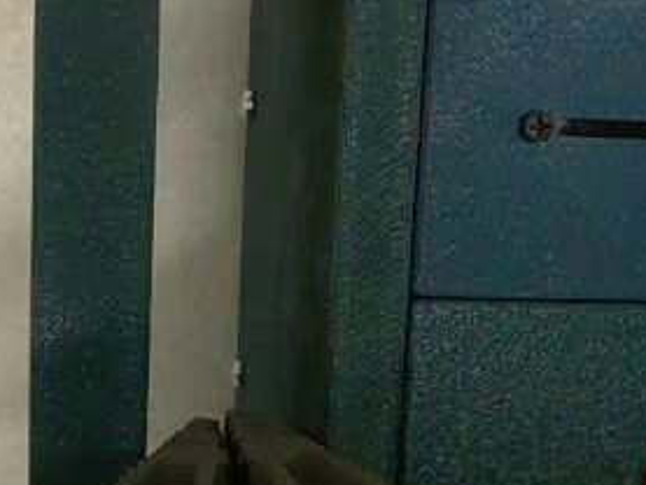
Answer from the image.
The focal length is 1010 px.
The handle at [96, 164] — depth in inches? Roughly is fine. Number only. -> 4
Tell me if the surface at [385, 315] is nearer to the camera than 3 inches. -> No.
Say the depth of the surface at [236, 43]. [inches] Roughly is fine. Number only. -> 8
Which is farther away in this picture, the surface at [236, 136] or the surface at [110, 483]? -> surface at [236, 136]
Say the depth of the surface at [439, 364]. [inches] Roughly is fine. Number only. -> 5
